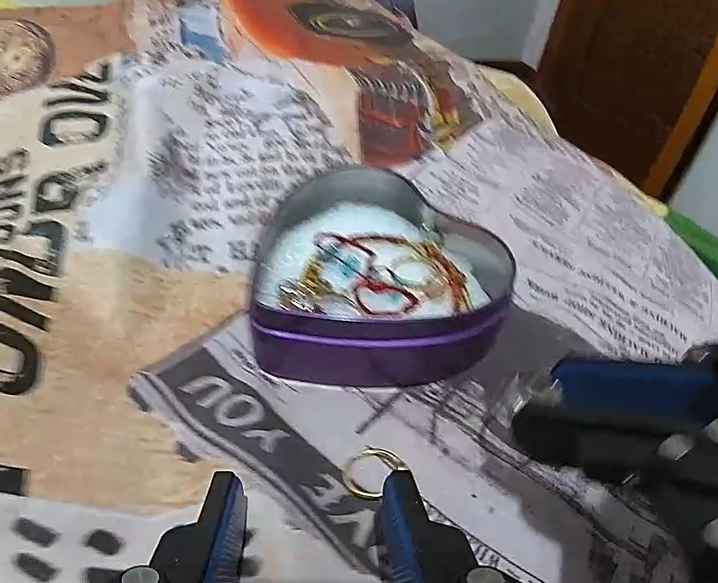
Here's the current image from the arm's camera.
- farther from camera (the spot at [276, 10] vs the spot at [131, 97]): The spot at [276, 10]
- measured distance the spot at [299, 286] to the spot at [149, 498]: 9.1 cm
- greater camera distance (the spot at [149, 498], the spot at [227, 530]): The spot at [149, 498]
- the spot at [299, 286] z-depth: 18.0 cm
